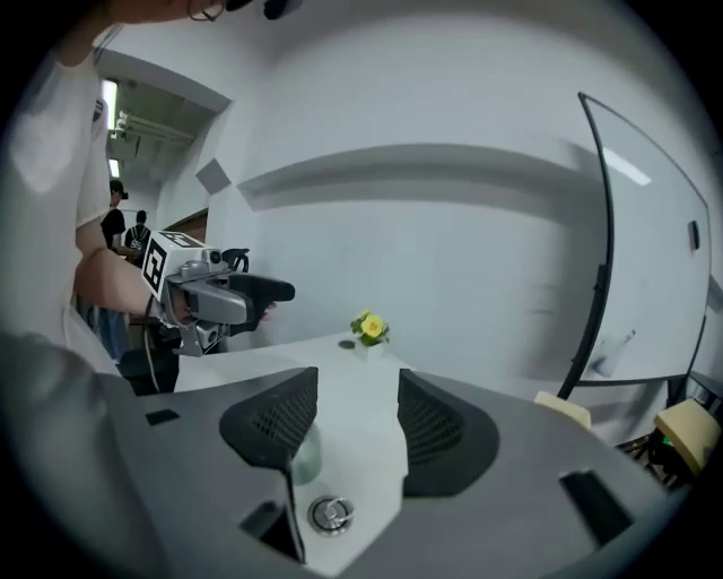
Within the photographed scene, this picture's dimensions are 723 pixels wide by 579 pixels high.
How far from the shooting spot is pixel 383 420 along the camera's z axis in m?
0.298

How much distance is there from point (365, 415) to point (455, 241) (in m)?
0.676

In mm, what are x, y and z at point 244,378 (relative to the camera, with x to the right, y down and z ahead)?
(-291, 227, 343)

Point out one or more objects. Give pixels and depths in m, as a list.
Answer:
- plain pale wall (451, 250): 0.649 m

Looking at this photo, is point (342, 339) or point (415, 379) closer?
point (415, 379)

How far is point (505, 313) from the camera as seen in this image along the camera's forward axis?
0.591 m

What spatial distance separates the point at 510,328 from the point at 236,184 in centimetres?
171.9

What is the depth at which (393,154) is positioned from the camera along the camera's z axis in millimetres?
579

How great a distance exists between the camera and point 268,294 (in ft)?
0.729

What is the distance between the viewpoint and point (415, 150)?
0.536m

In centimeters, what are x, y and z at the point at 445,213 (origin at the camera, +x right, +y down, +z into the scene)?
(34.6, -30.4, 63.6)

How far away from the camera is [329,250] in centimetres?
85.0

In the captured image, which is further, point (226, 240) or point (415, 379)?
point (226, 240)

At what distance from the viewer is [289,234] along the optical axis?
0.938 meters

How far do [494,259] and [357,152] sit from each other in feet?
2.316

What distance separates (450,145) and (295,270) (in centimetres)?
94.3

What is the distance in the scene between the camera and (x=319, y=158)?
64.5 centimetres

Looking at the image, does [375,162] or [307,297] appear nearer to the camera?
[375,162]
